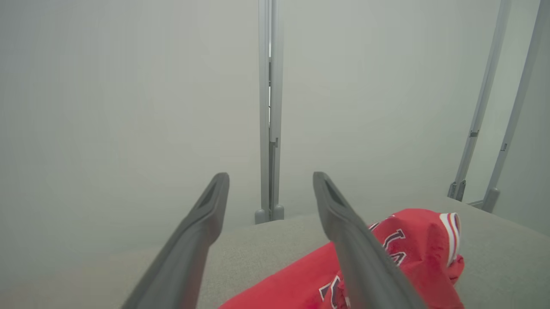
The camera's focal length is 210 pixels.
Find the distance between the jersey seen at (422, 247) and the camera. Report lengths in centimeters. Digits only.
23.8
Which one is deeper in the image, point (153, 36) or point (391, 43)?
point (391, 43)
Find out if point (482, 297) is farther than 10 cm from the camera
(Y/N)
Y.
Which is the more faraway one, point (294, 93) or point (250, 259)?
point (294, 93)
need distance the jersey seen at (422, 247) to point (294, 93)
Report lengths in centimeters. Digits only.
55.1
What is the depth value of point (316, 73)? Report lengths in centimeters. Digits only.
69.4
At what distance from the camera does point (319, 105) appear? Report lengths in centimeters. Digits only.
72.7
